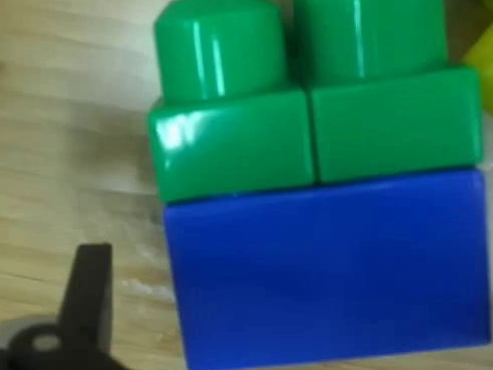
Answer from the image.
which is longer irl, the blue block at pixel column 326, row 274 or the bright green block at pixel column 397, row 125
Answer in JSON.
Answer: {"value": "blue block"}
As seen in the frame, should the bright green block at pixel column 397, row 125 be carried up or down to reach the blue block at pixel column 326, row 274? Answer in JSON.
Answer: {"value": "down"}
